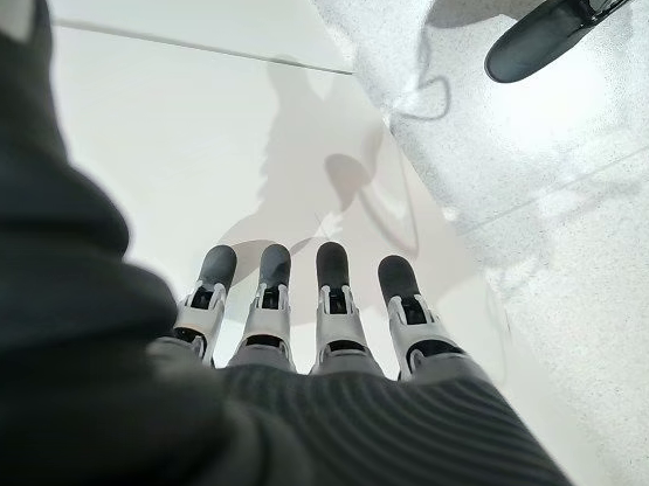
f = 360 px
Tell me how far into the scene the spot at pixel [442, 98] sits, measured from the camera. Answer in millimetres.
Looks like 546 mm.

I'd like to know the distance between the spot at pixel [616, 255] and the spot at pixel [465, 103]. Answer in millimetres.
I'd say 283 mm.

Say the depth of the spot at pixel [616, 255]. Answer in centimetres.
I'd say 54.8 cm.

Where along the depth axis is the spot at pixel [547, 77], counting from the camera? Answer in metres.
Depth: 0.507 m.

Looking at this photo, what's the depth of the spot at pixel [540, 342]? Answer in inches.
Roughly 24.2 in from the viewpoint.

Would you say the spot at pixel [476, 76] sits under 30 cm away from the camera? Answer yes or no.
no

